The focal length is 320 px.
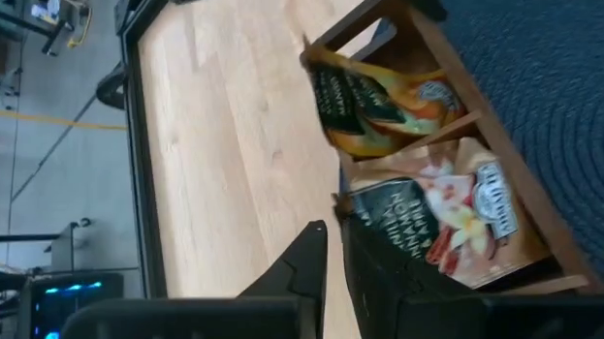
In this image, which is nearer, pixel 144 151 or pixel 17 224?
pixel 144 151

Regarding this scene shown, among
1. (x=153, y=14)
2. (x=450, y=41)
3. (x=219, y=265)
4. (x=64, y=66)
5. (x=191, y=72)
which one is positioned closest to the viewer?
(x=450, y=41)

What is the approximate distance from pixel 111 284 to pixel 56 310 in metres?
0.312

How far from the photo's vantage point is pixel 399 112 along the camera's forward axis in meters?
0.164

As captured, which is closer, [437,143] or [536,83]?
[437,143]

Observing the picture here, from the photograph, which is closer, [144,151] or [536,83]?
[536,83]

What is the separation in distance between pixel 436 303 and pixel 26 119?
17.532ft

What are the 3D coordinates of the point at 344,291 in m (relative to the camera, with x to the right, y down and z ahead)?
(0.030, 0.087, 0.223)

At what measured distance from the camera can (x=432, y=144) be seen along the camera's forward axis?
0.146m

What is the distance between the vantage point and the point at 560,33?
0.545 feet

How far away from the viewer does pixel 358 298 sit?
87mm

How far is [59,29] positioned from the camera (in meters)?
3.641

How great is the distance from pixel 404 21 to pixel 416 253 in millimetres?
135

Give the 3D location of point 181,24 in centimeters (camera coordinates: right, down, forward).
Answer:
(-16.1, -19.4, 42.0)

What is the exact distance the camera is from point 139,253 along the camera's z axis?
0.368 meters

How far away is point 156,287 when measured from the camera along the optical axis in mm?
351

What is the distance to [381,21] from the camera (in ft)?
0.751

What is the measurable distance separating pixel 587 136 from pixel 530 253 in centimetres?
8.1

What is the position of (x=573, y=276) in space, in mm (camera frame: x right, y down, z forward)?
(98, 39, 112)

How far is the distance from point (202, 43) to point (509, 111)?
1.115ft

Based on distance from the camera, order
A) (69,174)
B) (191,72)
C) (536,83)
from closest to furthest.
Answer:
1. (536,83)
2. (191,72)
3. (69,174)

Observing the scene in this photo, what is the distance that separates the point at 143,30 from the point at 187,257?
0.363m

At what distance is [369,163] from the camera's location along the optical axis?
14.7 centimetres
